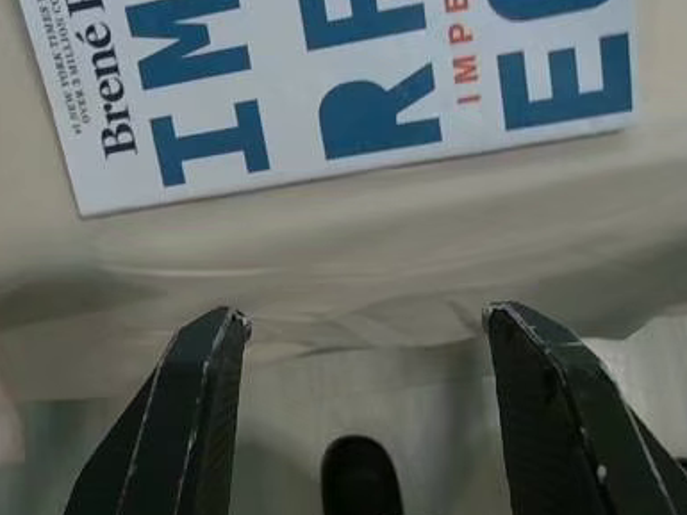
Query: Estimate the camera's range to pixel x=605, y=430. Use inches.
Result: 3.1 inches
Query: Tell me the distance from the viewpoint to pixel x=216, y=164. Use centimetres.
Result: 26.0 centimetres
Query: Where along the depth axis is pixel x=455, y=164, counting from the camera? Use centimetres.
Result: 25.9 centimetres
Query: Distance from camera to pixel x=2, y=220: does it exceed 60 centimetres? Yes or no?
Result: no
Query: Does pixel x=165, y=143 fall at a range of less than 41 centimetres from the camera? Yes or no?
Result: yes
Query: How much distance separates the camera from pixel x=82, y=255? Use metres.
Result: 0.280 metres
